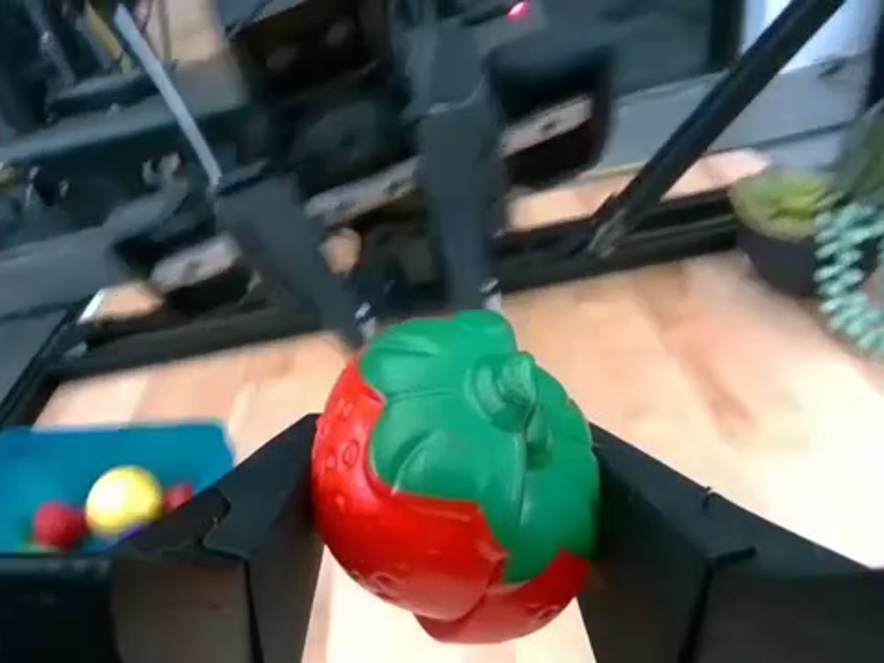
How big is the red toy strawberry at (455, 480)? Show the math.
Actual span ≈ 4.4 cm
Edge pixels: (354, 359), (562, 608)
Apparent span = √((562 − 354)² + (608 − 359)²) = 324 px
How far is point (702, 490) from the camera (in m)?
0.075
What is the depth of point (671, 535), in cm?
6.6
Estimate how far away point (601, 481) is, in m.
0.082
